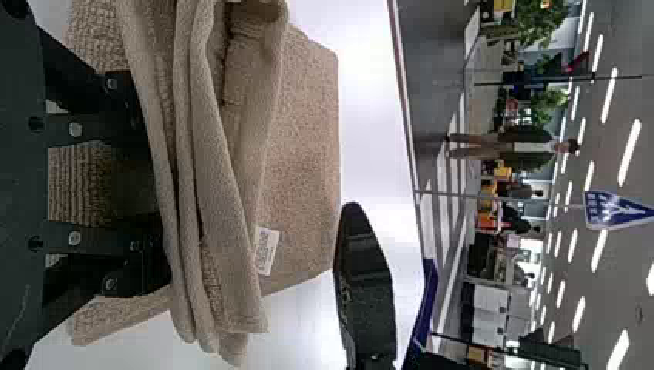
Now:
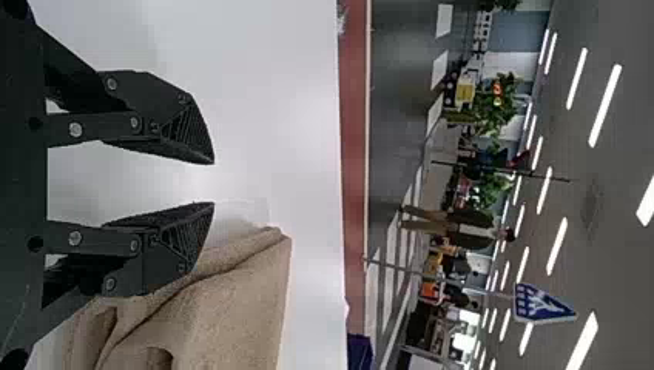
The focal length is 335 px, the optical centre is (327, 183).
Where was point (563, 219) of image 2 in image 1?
[635, 122]
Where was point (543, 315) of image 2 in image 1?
[620, 219]
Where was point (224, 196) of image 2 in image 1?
out of view
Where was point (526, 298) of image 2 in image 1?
[599, 205]
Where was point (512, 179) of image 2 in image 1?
[569, 92]
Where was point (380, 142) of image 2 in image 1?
[416, 68]
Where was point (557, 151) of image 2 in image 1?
[623, 47]
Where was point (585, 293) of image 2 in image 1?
out of view
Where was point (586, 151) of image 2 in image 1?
out of view
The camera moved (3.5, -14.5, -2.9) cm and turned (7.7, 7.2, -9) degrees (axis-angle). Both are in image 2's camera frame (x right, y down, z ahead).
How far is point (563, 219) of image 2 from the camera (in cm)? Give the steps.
Match in image 1: (635, 122)
Lens distortion: small
Corrected for the turn = (635, 122) rotated by (-7.7, -7.2, 9) degrees = (565, 212)
Disparity in y = 212 - 219 = -7 px, too small to triangulate
Depth by eye ≈ 603.6 cm
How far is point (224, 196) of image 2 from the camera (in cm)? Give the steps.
Match in image 1: out of view, so can't triangulate
Depth by eye ≈ 30.8 cm
